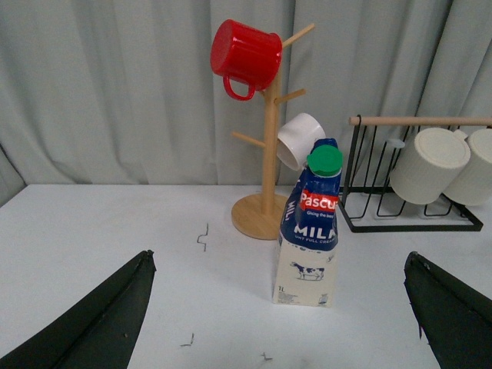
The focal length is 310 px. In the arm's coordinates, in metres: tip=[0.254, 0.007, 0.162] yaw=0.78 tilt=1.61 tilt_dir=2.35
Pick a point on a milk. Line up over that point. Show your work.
Milk: at (311, 226)
Spot straight below the gripper: below the picture
Offset right in the picture ≈ 0.058 m
Offset up in the picture ≈ 0.169 m
Picture right, in the arm's axes = (cos(yaw), sin(yaw)) = (cos(0.78), sin(0.78)) = (0.711, 0.703)
Picture up, in the arm's axes = (-sin(yaw), cos(yaw)) = (-0.703, 0.711)
Move = offset right * picture right + offset up * picture up = 0.058 * (0.711, 0.703) + 0.169 * (-0.703, 0.711) = (-0.078, 0.161) m
New position = tip + move = (0.254, 0.007) + (-0.078, 0.161) = (0.176, 0.168) m
Length of the move = sqrt((-0.078)^2 + 0.161^2) = 0.179 m
Lined up already (within 0.02 m)? 0.179 >= 0.02, so no
